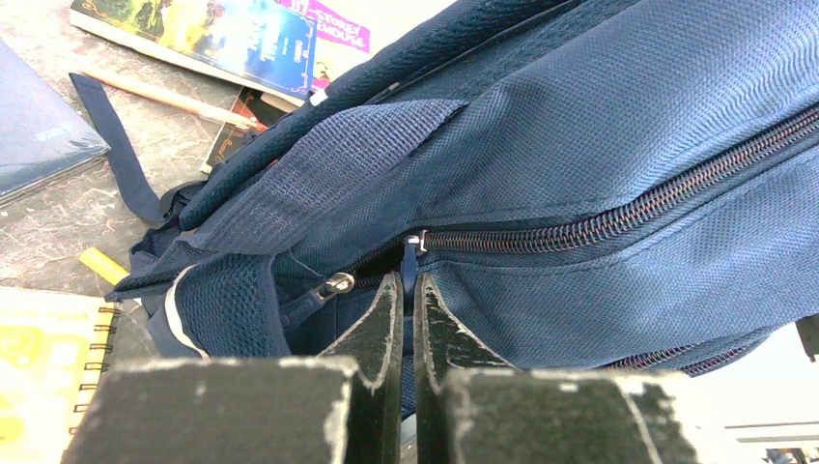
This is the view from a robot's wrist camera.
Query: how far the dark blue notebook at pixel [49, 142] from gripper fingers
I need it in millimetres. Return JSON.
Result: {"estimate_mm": 313}
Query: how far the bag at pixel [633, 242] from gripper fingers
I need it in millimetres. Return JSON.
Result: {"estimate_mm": 75}
